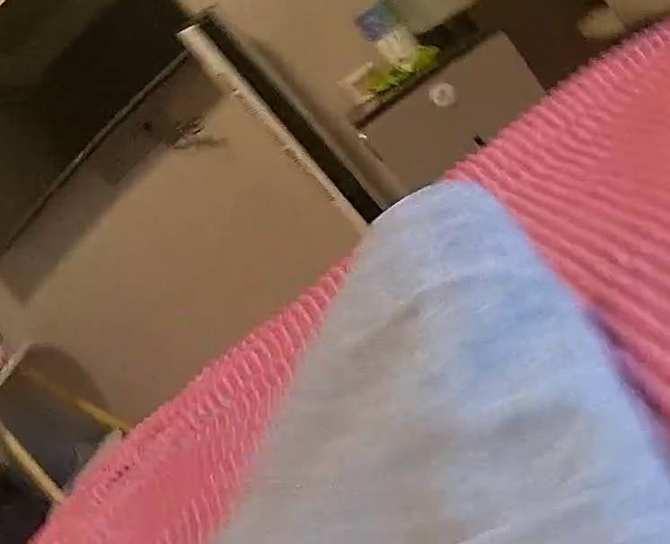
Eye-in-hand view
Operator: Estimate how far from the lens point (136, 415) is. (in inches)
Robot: About 86.0 inches from the camera.
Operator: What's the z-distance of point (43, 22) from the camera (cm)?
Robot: Depth: 179.2 centimetres.
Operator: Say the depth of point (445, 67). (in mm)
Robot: Its depth is about 1550 millimetres.
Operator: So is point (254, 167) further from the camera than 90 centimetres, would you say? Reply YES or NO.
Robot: YES
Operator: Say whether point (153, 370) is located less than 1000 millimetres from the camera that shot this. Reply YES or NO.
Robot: NO
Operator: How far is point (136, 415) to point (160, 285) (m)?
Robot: Best guess: 0.454 metres.
